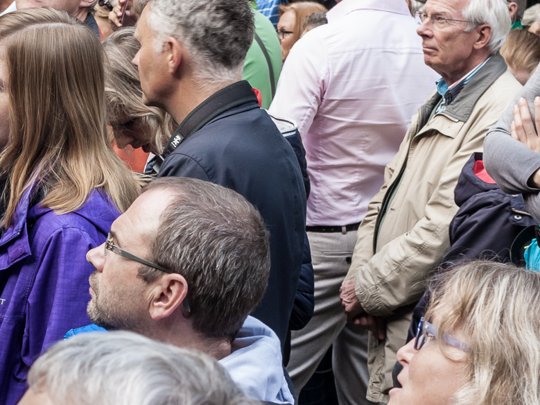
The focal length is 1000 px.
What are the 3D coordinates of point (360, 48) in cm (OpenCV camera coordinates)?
(37, -64, 418)

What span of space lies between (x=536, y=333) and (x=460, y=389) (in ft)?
0.64

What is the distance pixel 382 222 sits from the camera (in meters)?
4.01

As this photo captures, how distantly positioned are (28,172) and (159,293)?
29.6 inches

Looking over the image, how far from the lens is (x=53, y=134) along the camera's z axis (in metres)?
2.74

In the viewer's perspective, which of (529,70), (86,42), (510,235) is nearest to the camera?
(86,42)

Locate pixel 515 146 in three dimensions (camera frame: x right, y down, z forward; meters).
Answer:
(0.71, -0.17, 3.02)

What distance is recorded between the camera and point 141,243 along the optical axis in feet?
7.17

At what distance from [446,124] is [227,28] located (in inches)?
49.4

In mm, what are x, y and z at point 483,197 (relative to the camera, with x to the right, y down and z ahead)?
(717, -20, 3496)

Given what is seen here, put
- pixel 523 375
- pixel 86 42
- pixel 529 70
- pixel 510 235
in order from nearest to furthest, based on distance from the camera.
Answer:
1. pixel 523 375
2. pixel 86 42
3. pixel 510 235
4. pixel 529 70

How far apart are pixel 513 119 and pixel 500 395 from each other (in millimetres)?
1256

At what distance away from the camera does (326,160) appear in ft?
14.0

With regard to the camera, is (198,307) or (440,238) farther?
(440,238)

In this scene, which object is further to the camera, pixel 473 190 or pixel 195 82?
pixel 473 190

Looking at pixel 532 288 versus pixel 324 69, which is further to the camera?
pixel 324 69

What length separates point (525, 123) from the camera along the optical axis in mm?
3107

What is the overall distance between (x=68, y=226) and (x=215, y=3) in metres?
0.84

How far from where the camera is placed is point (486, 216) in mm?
3436

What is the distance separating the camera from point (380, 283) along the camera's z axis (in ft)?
12.5

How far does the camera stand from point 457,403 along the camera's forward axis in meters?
2.16

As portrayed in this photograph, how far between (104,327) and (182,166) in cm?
61

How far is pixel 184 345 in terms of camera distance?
2.18 m
